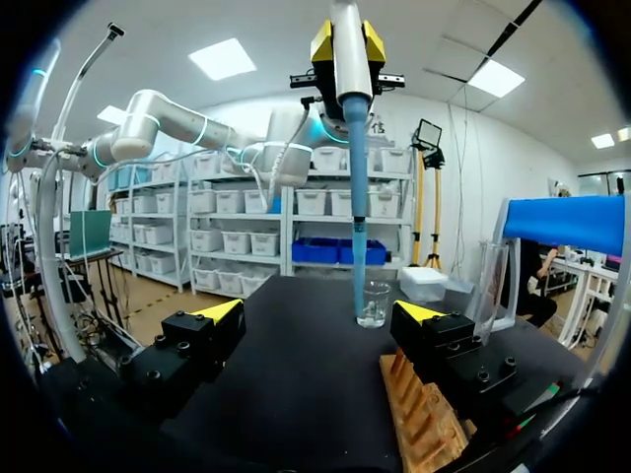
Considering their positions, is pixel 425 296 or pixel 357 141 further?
pixel 425 296

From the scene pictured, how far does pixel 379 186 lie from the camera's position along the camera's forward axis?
1.74 metres

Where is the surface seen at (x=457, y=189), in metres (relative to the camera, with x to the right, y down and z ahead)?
(1.744, -0.517, 2.167)

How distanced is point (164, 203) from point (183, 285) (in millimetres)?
1089

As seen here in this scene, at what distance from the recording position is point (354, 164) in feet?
0.39

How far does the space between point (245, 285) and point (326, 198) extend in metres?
1.17

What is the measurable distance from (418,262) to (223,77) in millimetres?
3234

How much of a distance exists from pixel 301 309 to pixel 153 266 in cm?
289.2

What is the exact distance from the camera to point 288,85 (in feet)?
7.10

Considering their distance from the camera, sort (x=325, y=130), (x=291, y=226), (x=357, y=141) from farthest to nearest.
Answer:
(x=291, y=226) → (x=325, y=130) → (x=357, y=141)

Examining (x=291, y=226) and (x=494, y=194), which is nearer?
(x=291, y=226)

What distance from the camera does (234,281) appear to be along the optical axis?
1.97 metres

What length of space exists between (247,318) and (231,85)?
281.0 centimetres

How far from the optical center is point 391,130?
2.21 m

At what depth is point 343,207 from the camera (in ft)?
6.03

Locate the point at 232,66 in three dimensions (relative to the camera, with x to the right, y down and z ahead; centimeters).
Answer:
(-96.1, -180.9, 160.5)

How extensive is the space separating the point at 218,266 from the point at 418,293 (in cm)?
227.4

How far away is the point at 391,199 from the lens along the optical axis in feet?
5.73

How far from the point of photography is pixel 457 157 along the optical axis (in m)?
2.14

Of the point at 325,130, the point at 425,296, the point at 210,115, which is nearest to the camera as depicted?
the point at 325,130

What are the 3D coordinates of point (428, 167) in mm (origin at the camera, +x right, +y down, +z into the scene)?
(1147, -671, 1908)

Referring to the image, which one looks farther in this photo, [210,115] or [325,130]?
[210,115]

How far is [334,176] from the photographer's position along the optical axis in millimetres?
1919
